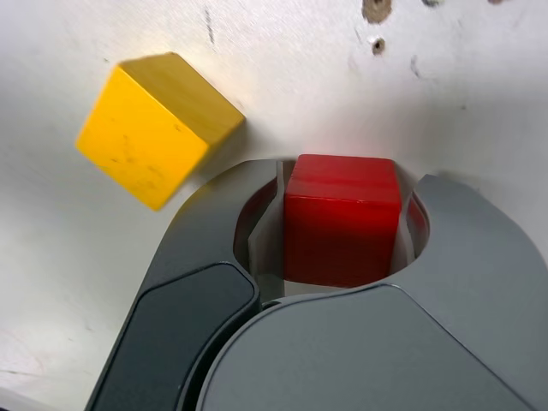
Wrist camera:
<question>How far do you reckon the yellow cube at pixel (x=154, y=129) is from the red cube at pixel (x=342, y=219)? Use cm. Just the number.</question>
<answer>6.8</answer>
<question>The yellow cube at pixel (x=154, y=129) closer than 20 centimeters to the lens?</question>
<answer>Yes.</answer>
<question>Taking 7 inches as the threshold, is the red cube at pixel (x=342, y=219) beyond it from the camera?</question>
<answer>No.</answer>
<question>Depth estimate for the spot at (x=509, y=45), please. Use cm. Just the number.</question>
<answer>11.1</answer>
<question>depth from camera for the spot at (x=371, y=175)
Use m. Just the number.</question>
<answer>0.122</answer>
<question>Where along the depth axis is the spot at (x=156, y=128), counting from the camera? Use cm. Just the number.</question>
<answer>10.9</answer>
